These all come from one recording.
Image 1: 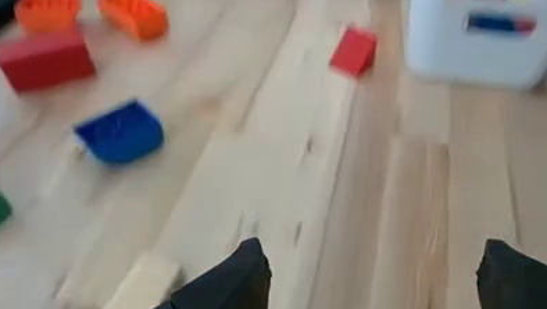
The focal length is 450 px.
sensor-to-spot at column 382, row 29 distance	44.4 cm
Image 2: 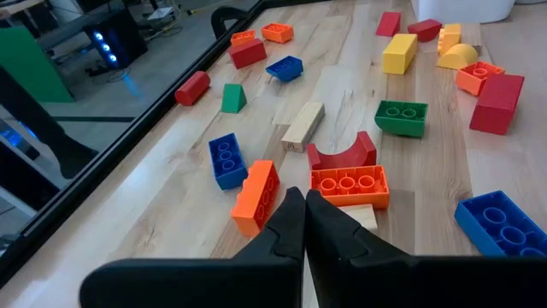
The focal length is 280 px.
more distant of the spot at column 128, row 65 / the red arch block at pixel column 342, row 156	The spot at column 128, row 65
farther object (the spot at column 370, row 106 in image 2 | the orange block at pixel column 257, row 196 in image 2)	The spot at column 370, row 106 in image 2
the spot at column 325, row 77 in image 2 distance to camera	41.0 cm
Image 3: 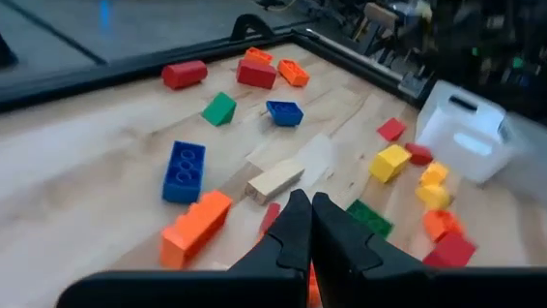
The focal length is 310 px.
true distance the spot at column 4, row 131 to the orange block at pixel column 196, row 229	21.1 cm
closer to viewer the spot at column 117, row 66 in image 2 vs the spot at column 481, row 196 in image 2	The spot at column 481, row 196 in image 2
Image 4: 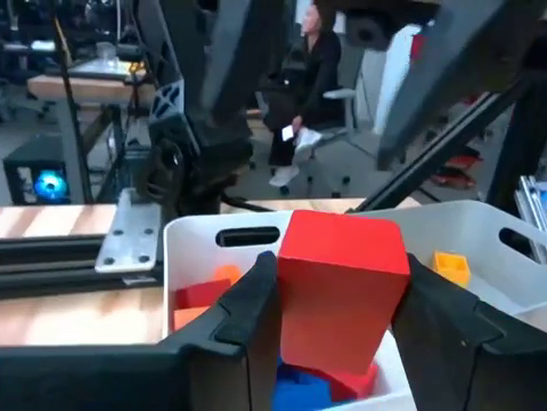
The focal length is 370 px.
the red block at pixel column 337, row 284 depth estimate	9.1 cm
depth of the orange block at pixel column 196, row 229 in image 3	23.4 cm
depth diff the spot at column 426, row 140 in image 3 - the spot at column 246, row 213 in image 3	20.2 cm
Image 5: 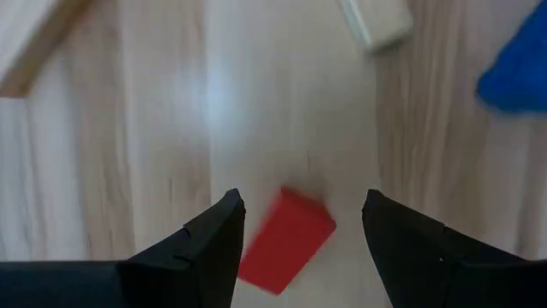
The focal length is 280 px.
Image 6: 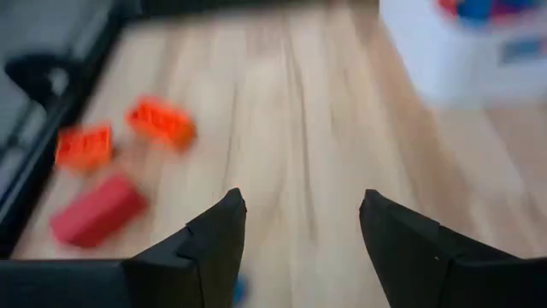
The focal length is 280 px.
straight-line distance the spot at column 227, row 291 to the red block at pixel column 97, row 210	16.6 cm
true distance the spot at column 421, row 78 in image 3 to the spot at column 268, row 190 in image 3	64.5 cm
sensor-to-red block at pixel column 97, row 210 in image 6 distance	20.0 cm
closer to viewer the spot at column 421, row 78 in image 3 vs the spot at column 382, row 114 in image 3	The spot at column 382, row 114 in image 3
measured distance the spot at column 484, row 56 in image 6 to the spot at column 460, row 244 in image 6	19.3 cm
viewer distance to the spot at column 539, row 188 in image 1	29.4 cm
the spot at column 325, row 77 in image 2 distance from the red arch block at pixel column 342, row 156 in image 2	17.6 cm
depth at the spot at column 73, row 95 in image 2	298.1 cm
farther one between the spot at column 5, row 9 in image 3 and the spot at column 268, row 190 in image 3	The spot at column 5, row 9 in image 3
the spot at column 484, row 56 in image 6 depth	19.5 cm
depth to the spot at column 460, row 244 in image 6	6.3 cm
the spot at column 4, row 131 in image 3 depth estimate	28.7 cm
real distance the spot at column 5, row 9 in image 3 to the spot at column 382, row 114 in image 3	284.9 cm
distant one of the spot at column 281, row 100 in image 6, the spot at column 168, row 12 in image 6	The spot at column 168, row 12 in image 6
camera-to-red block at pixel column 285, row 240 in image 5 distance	14.2 cm
